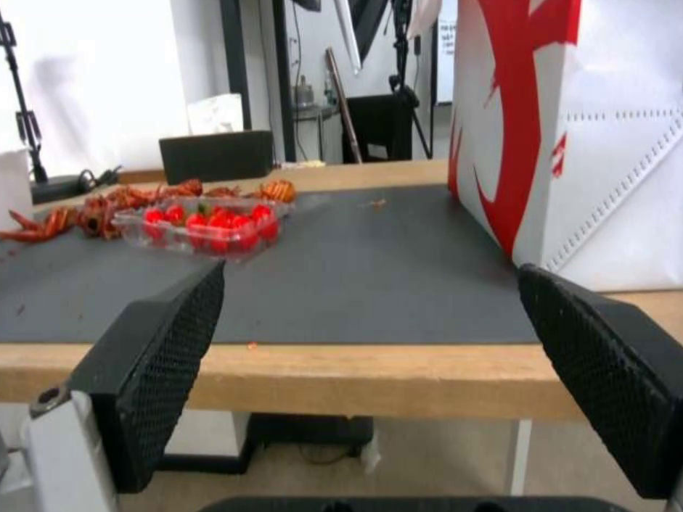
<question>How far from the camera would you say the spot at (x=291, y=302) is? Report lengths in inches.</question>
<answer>11.2</answer>
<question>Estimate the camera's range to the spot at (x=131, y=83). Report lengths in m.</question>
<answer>0.832</answer>
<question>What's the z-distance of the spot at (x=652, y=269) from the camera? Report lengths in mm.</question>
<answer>247</answer>
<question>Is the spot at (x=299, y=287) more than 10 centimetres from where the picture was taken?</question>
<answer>yes</answer>
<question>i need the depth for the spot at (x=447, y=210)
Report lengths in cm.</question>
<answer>45.4</answer>
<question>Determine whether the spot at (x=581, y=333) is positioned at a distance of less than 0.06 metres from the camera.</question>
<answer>no</answer>
